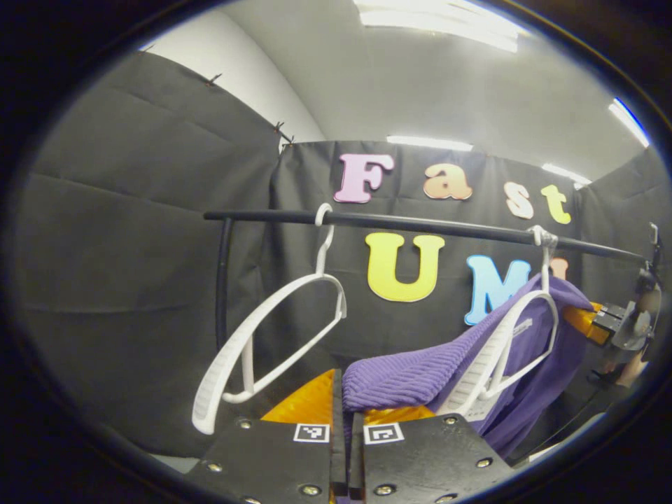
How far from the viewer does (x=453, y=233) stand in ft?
0.813

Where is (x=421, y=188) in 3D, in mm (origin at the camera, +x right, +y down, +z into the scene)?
(441, -373, 1052)

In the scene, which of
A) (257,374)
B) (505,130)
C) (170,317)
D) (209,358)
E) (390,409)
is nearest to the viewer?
(390,409)

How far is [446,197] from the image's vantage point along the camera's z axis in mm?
1013

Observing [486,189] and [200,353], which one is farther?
[486,189]

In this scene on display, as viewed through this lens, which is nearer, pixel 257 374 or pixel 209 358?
pixel 209 358

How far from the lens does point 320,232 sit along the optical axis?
107.1 cm

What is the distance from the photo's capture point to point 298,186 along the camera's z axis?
116.7 centimetres

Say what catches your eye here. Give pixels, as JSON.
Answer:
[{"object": "purple sweater", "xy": [409, 378]}, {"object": "empty hanger", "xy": [262, 336]}]

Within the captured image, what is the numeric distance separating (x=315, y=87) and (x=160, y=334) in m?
2.845

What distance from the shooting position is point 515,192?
904 mm

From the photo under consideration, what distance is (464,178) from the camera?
102.1 cm

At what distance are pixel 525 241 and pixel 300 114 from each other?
2.612 meters

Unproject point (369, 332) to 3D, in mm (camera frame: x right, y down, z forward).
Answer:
(137, 377, 864)

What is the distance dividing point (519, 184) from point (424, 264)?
86.5cm

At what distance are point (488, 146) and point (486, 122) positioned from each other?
0.514 m

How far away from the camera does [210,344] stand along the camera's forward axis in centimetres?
74.8

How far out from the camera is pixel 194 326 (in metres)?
0.700
